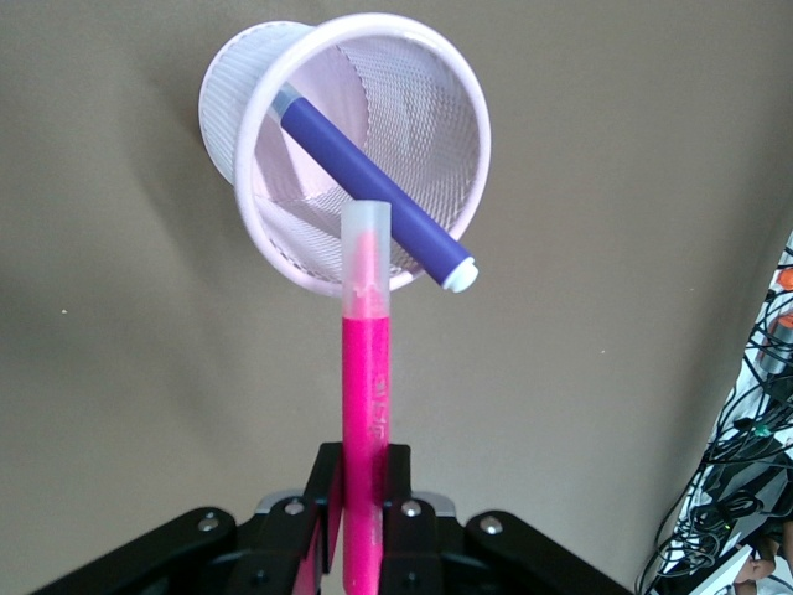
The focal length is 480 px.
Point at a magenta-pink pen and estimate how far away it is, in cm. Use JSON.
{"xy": [364, 217], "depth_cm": 13.6}
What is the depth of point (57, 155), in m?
0.192
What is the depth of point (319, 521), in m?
0.118
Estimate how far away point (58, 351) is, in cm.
22.7
